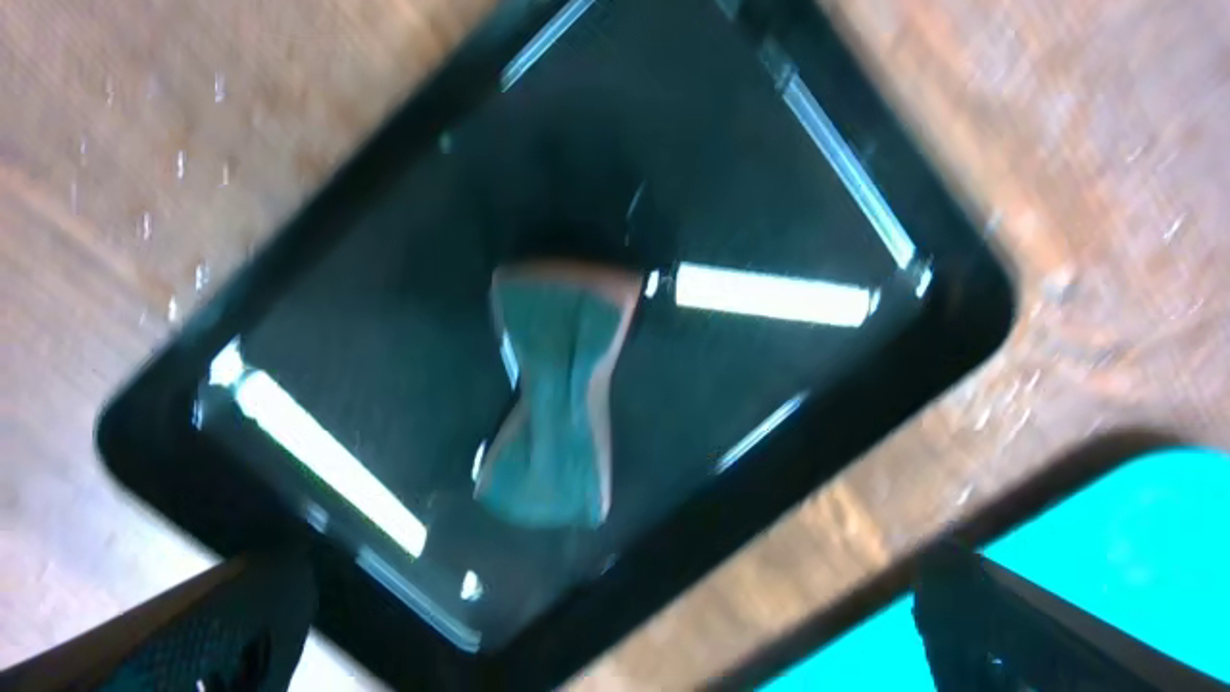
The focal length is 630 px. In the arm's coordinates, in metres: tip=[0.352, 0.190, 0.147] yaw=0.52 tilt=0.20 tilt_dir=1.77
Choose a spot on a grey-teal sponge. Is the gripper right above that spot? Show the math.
Grey-teal sponge: at (554, 393)
Going straight down, the gripper lands at: (592, 353)
Gap right in the image: about -0.014 m
Gap up in the image: about -0.014 m
Image right, in the arm's axes = (cos(yaw), sin(yaw)) = (cos(0.52), sin(0.52)) = (0.868, 0.497)
Image up, in the arm's axes = (-sin(yaw), cos(yaw)) = (-0.497, 0.868)
Move = gap right * image right + gap up * image up = -0.014 * (0.868, 0.497) + (-0.014) * (-0.497, 0.868) = (-0.005, -0.019) m
New position = tip + move = (0.352, 0.190) + (-0.005, -0.019) = (0.347, 0.171) m
Distance to move = sqrt((-0.005)^2 + (-0.019)^2) = 0.01965 m
Lined up (within 0.02 m)? 0.01965 < 0.02, so yes
